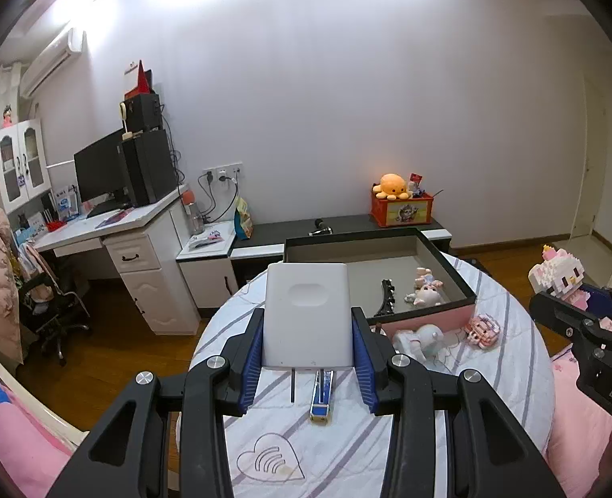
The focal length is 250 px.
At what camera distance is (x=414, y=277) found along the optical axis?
0.427 m

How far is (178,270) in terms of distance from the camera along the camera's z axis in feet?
3.814

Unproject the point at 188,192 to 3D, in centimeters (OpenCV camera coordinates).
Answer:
(-66.4, -32.0, 125.8)

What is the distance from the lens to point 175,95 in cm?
106.8

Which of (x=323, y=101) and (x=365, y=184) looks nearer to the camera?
(x=323, y=101)

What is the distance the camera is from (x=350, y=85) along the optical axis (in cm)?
111.9

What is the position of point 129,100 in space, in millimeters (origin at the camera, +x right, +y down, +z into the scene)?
(-878, -739, 821)

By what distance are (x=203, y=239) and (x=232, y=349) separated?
1.288 metres

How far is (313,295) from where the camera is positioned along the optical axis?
10.8 cm

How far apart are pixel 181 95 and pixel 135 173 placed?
0.532 metres

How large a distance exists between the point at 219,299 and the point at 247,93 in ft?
3.757

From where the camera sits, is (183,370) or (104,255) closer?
(183,370)

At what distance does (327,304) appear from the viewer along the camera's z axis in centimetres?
10.6

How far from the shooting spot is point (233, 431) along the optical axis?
8.34 inches

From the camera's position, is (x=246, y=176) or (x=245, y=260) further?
(x=246, y=176)

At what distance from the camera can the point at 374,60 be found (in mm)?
1038

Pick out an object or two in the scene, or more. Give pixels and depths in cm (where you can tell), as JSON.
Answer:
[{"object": "flat white charger block", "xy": [307, 316], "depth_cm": 10.3}, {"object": "low cabinet", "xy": [351, 228]}, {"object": "round striped table", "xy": [351, 448], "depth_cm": 18.9}, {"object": "desk", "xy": [123, 228], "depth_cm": 87.6}, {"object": "pale blue figurine", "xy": [423, 340], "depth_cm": 26.3}, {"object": "black strip", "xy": [387, 296], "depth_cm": 37.4}]

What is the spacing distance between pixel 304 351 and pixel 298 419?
0.197 metres
